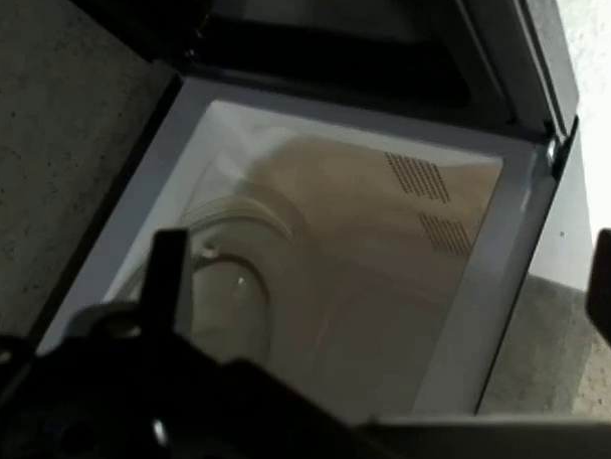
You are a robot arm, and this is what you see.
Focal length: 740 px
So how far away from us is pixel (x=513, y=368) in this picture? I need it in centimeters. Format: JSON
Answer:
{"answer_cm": 38.9}
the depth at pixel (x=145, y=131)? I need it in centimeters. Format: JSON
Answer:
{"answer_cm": 50.9}
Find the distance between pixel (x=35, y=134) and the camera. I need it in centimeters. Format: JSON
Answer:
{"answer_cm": 43.6}
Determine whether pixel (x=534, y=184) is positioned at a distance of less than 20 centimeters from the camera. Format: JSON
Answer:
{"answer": false}
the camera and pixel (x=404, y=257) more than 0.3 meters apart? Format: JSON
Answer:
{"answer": true}
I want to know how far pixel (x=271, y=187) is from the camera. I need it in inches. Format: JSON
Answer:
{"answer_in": 22.3}
